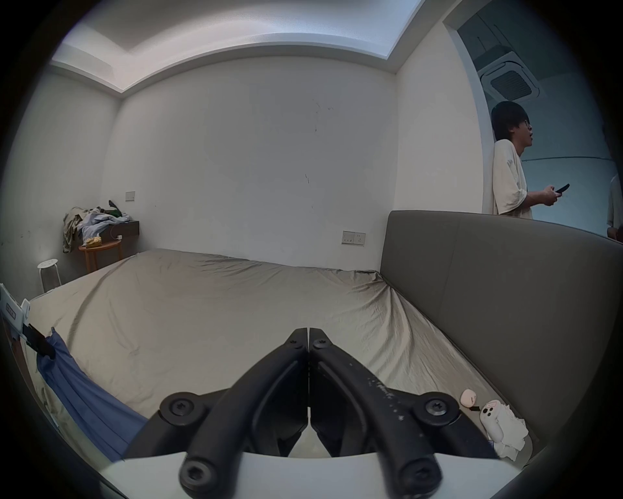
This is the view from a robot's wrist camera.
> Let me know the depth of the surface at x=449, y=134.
641 millimetres
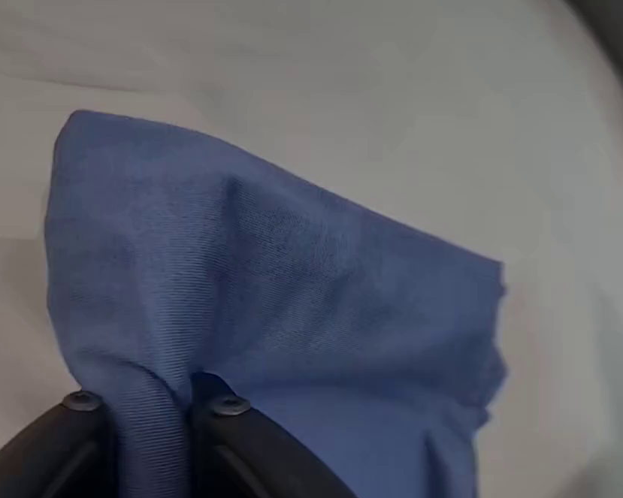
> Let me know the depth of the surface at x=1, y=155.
166 millimetres
